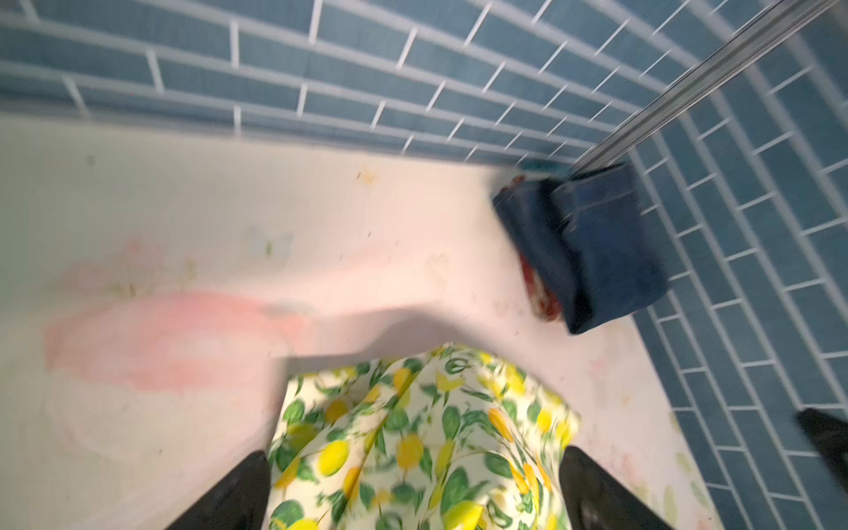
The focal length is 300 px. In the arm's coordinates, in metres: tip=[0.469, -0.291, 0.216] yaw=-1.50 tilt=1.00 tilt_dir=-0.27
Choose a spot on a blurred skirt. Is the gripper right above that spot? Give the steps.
Blurred skirt: pixel (413, 413)
Spot straight below the gripper: (313, 451)
Offset right in the image ≈ 0.058 m
Offset up in the image ≈ 0.022 m
Image right, in the arm's axes = (cos(yaw), sin(yaw)) = (cos(-1.50), sin(-1.50)) = (0.071, -0.997)
Image up, in the arm's axes = (-sin(yaw), cos(yaw)) = (0.997, 0.071)
Move = offset right × image right + offset up × image up = 0.058 × (0.071, -0.997) + 0.022 × (0.997, 0.071) = (0.026, -0.056) m
Target = tip + move = (0.469, -0.291) + (0.026, -0.056) = (0.495, -0.347) m
Length of the move = √(0.026² + (-0.056)²) = 0.062 m
Lined up (within 0.02 m)? 0.062 ≥ 0.02, so no
